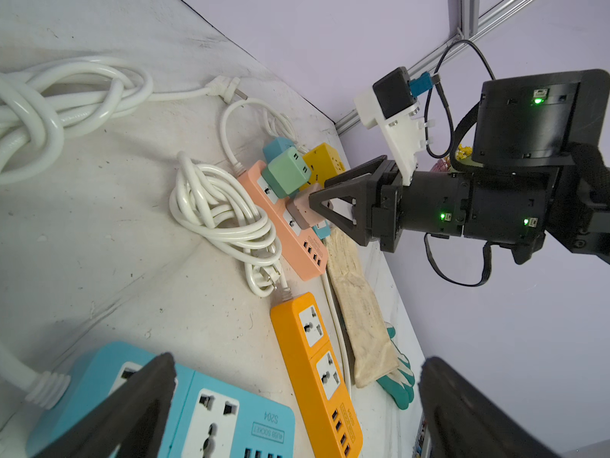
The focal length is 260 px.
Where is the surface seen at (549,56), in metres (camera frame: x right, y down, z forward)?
(0.547, -0.362, 0.578)

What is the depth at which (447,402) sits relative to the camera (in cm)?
8.3

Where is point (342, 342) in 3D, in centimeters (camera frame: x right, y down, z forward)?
(5.2, 15.1, 36.9)

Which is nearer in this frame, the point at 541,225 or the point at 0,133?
the point at 0,133

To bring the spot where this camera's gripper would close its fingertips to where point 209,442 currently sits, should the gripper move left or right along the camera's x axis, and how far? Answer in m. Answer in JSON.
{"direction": "left", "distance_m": 0.059}

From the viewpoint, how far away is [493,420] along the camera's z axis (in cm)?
6.8

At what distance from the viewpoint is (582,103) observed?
0.175 metres

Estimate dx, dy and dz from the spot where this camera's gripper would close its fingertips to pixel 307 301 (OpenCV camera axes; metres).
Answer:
(0.004, 0.027, 0.196)

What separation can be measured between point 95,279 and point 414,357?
25.29 inches

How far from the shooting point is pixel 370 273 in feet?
1.915

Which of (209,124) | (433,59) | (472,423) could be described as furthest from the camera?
(433,59)

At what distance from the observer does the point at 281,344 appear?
27.1 centimetres

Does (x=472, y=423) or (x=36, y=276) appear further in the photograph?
(x=36, y=276)

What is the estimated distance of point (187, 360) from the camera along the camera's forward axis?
0.637 feet

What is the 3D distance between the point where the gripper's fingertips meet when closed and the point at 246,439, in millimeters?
124

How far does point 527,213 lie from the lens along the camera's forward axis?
0.207m

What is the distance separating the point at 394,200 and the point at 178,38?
13.14 inches

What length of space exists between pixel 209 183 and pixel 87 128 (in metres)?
0.092

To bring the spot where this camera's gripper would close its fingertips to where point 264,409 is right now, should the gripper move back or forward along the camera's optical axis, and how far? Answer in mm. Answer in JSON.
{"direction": "forward", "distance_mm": 100}

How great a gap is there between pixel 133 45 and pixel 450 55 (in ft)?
2.398

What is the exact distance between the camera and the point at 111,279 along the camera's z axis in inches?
6.82

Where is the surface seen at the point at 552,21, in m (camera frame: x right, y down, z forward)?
(0.552, -0.432, 0.574)

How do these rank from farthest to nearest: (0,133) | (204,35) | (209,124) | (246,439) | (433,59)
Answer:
1. (433,59)
2. (204,35)
3. (209,124)
4. (246,439)
5. (0,133)

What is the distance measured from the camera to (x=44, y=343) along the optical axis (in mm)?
137

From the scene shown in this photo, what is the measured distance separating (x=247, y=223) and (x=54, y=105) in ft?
0.522

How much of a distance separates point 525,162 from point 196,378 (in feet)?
0.891

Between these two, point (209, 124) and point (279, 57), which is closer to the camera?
point (209, 124)
